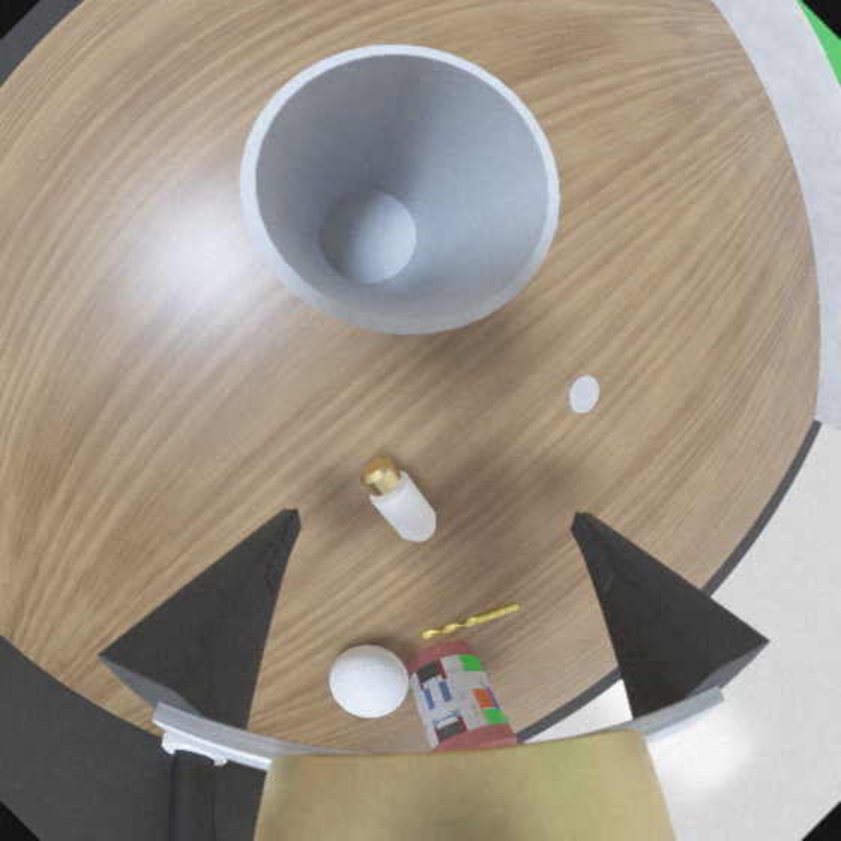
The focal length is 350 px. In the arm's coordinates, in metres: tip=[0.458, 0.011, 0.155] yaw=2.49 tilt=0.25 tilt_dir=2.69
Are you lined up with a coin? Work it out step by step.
Coin: at (583, 394)
Spot straight below the gripper: (404, 451)
Offset right in the picture ≈ 0.106 m
Offset up in the picture ≈ 0.027 m
Picture right, in the arm's axes = (cos(yaw), sin(yaw)) = (cos(2.49), sin(2.49)) = (-0.795, 0.606)
Picture up, in the arm's axes = (-sin(yaw), cos(yaw)) = (-0.606, -0.795)
Move = offset right · picture right + offset up · picture up = 0.106 · (-0.795, 0.606) + 0.027 · (-0.606, -0.795) = (-0.101, 0.043) m
New position = tip + move = (0.458, 0.011) + (-0.101, 0.043) = (0.357, 0.054) m
Distance to move = √((-0.101)² + 0.043²) = 0.110 m
Lined up (within 0.02 m)? 0.110 ≥ 0.02, so no
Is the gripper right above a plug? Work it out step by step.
Plug: at (398, 500)
Spot straight below the gripper: (404, 451)
Offset right in the picture ≈ -0.008 m
Offset up in the picture ≈ -0.015 m
Picture right, in the arm's axes = (cos(yaw), sin(yaw)) = (cos(2.49), sin(2.49)) = (-0.795, 0.606)
Picture up, in the arm's axes = (-sin(yaw), cos(yaw)) = (-0.606, -0.795)
Move = offset right · picture right + offset up · picture up = -0.008 · (-0.795, 0.606) + (-0.015) · (-0.606, -0.795) = (0.015, 0.007) m
New position = tip + move = (0.458, 0.011) + (0.015, 0.007) = (0.473, 0.018) m
Distance to move = √(0.015² + 0.007²) = 0.017 m
Lined up (within 0.02 m)? 0.017 < 0.02, so yes
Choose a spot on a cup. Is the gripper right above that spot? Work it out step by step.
Cup: at (400, 189)
Spot straight below the gripper: (404, 451)
Offset right in the picture ≈ -0.006 m
Offset up in the picture ≈ 0.122 m
Picture right, in the arm's axes = (cos(yaw), sin(yaw)) = (cos(2.49), sin(2.49)) = (-0.795, 0.606)
Picture up, in the arm's axes = (-sin(yaw), cos(yaw)) = (-0.606, -0.795)
Move = offset right · picture right + offset up · picture up = -0.006 · (-0.795, 0.606) + 0.122 · (-0.606, -0.795) = (-0.069, -0.101) m
New position = tip + move = (0.458, 0.011) + (-0.069, -0.101) = (0.389, -0.090) m
Distance to move = √((-0.069)² + (-0.101)²) = 0.122 m
Lined up (within 0.02 m)? 0.122 ≥ 0.02, so no
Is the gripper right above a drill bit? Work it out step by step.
Drill bit: at (472, 620)
Spot straight below the gripper: (404, 451)
Offset right in the picture ≈ 0.052 m
Offset up in the picture ≈ -0.149 m
Picture right, in the arm's axes = (cos(yaw), sin(yaw)) = (cos(2.49), sin(2.49)) = (-0.795, 0.606)
Picture up, in the arm's axes = (-sin(yaw), cos(yaw)) = (-0.606, -0.795)
Move = offset right · picture right + offset up · picture up = 0.052 · (-0.795, 0.606) + (-0.149) · (-0.606, -0.795) = (0.049, 0.150) m
New position = tip + move = (0.458, 0.011) + (0.049, 0.150) = (0.507, 0.161) m
Distance to move = √(0.049² + 0.150²) = 0.158 m
Lined up (within 0.02 m)? 0.158 ≥ 0.02, so no
